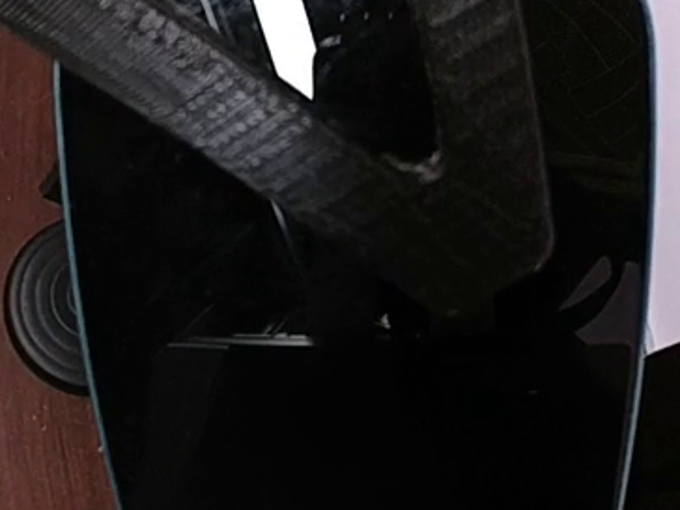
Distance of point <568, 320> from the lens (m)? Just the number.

0.071

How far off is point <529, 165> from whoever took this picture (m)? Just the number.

0.060

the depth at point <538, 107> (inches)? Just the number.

2.5

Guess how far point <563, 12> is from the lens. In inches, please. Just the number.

2.4

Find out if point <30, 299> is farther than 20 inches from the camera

No.

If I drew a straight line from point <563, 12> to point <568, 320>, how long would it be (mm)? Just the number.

35

